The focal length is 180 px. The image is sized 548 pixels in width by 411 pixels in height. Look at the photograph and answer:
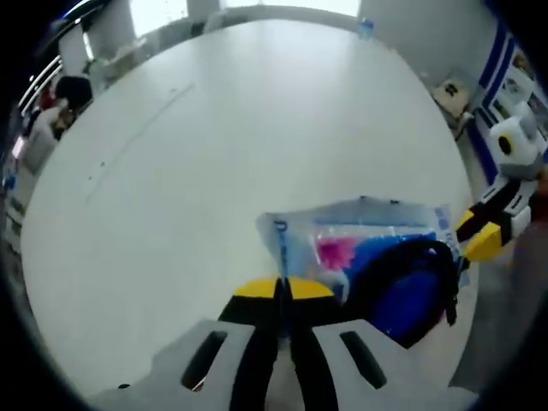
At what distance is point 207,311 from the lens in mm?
117

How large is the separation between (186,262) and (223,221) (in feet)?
0.17

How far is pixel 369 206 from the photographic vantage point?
16.1cm

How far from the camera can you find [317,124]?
0.728 feet

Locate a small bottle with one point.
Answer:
(366, 26)

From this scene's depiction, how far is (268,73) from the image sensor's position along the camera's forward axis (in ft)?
0.98

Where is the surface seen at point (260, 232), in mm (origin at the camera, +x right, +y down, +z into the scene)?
(-17, 26, 150)

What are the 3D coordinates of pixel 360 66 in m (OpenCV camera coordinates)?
(0.229, -0.393, 0.384)

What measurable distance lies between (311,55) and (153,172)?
49.3cm

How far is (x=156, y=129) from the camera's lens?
0.21 m

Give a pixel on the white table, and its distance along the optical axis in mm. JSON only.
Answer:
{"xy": [223, 145], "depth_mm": 196}

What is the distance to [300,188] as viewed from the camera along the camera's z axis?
0.567 feet

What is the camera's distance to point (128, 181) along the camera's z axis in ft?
0.55

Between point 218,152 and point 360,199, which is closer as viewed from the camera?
point 360,199

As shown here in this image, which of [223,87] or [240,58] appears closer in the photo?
[223,87]

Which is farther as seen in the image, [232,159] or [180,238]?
[232,159]

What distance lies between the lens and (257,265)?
0.450 feet

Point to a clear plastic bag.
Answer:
(368, 235)

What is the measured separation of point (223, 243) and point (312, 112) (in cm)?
20.7

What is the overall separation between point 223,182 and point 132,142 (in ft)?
0.63
